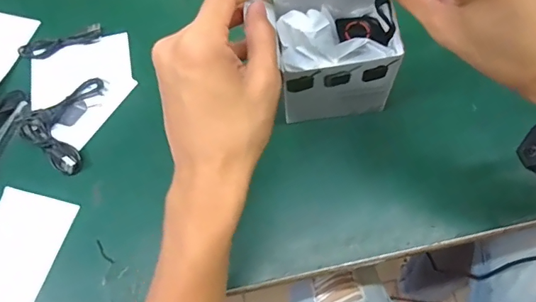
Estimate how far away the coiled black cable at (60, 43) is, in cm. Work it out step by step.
Endpoints: (20, 55), (102, 32)
Physical size ~ 9.2 cm
Size in the image = sqrt((102 - 20)**2 + (55 - 32)**2) = 85 px
Focal length ~ 430 px
Distance = focal length * physical size / size in the image = 430 * 9.2 / 85 = 46.5 cm
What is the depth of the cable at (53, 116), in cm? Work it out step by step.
Endpoints: (93, 78), (65, 175)
Physical size ~ 9.8 cm
Size in the image = sqrt((93 - 65)**2 + (175 - 78)**2) = 101 px
Distance = focal length * physical size / size in the image = 430 * 9.8 / 101 = 41.7 cm
